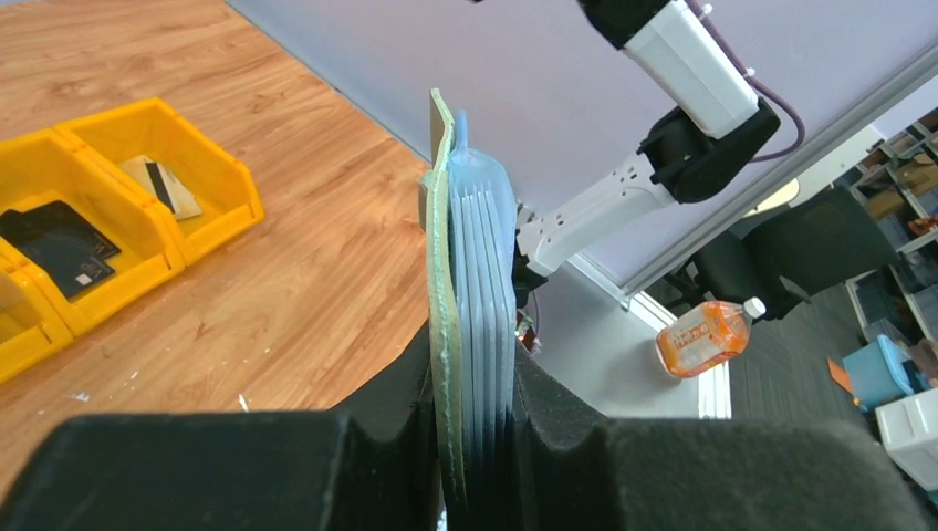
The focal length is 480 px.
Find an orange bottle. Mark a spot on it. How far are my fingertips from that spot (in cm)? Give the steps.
Where the fingertips would meet: pixel (475, 329), depth: about 14.9 cm
Orange bottle: pixel (708, 335), depth: about 83.7 cm
Forward = object depth - fingertip depth = 83.7 - 14.9 = 68.8 cm
Right of the fingertips: about 40.7 cm
Down from the fingertips: about 9.7 cm
Straight-line distance = sqrt(forward^2 + right^2 + down^2) = sqrt(68.8^2 + 40.7^2 + 9.7^2) = 80.5 cm
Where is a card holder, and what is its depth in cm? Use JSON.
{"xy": [470, 277], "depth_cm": 8.6}
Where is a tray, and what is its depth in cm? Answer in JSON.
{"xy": [216, 166], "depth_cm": 57.4}
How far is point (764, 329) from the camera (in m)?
3.167
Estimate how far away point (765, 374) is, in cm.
281.9
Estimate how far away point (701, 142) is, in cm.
50.3
